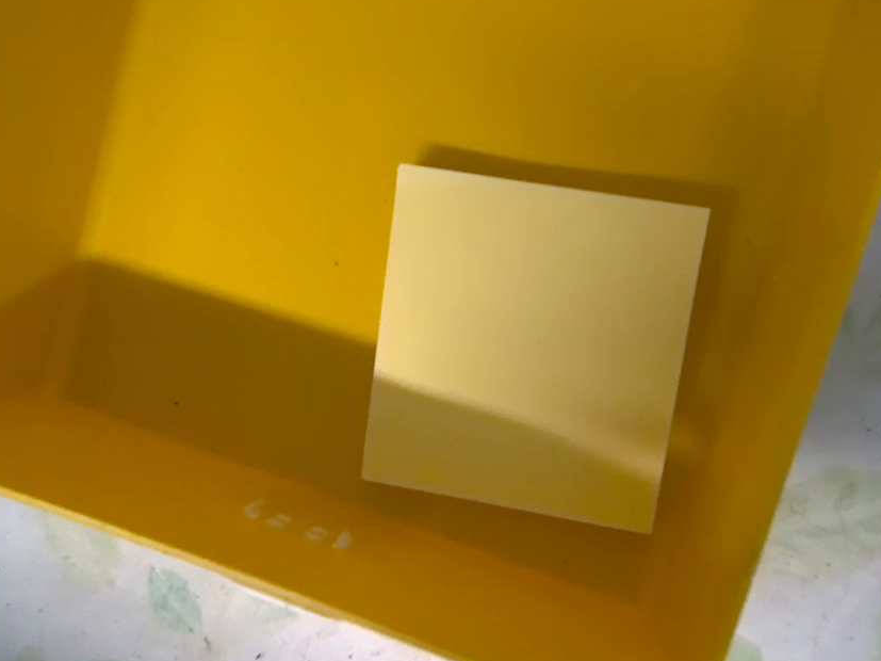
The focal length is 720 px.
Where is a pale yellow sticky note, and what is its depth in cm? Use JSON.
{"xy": [538, 283], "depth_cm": 18.1}
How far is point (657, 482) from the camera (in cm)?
18.2
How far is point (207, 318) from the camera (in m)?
0.205
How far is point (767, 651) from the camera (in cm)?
19.3
